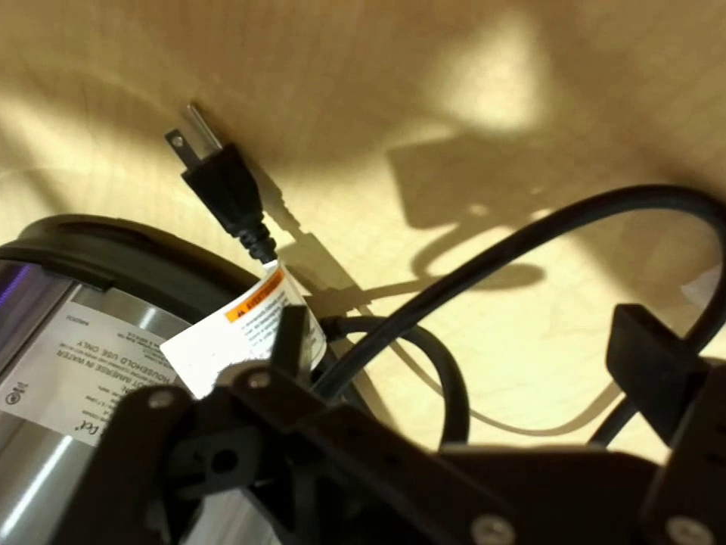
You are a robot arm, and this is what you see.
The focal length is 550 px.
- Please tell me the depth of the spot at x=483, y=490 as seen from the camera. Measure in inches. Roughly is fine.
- 3 inches
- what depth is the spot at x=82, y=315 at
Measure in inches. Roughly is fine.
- 10 inches
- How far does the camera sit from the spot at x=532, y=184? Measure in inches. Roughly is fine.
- 8 inches
